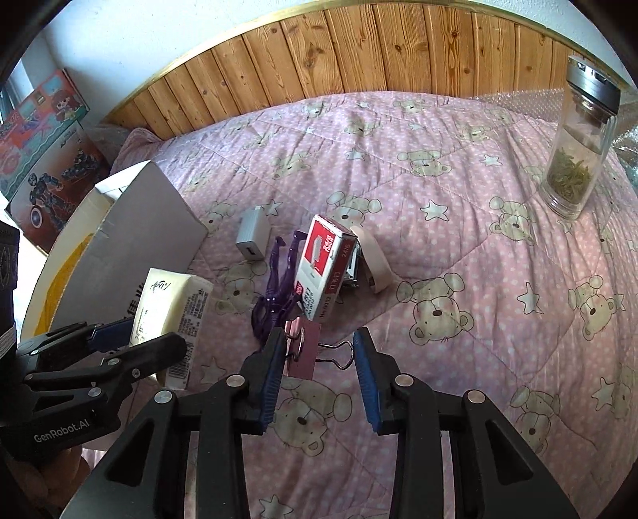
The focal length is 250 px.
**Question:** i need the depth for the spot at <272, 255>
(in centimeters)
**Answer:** Approximately 21.6 cm.

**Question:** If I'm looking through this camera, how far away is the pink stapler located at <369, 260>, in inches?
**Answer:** Approximately 7.0 in.

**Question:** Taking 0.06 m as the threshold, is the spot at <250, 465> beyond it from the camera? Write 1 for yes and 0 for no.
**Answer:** 1

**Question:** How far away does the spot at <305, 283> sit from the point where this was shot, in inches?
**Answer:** Approximately 7.0 in.

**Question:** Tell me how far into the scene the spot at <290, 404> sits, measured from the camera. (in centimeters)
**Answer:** Approximately 15.9 cm.

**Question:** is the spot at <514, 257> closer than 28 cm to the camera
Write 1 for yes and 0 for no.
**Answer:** 1

